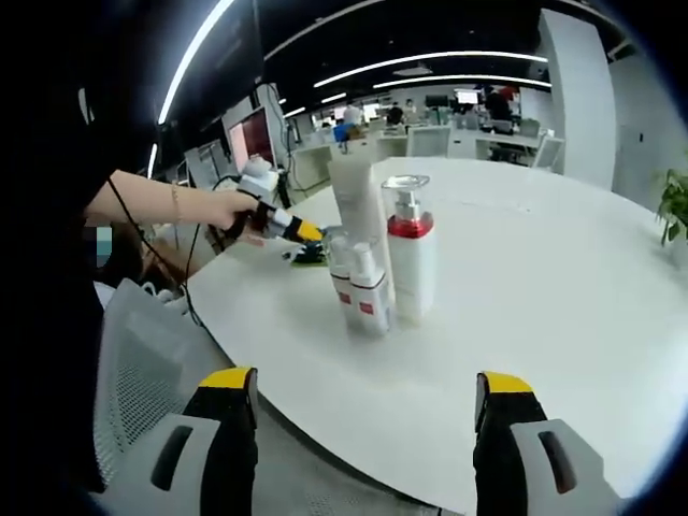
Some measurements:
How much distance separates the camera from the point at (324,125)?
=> Approximately 452.2 centimetres.
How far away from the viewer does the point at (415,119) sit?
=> Close to 414.2 centimetres.
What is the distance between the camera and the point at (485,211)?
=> The point at (485,211) sits about 46.4 centimetres away.
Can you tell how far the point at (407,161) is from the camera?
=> Somewhere near 101.1 centimetres.
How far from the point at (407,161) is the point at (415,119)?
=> Around 430.1 centimetres.
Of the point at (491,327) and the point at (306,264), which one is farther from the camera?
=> Farther: the point at (306,264)
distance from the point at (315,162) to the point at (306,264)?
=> 347.4 centimetres or so.
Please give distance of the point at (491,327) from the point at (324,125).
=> I'd say 556.0 centimetres.
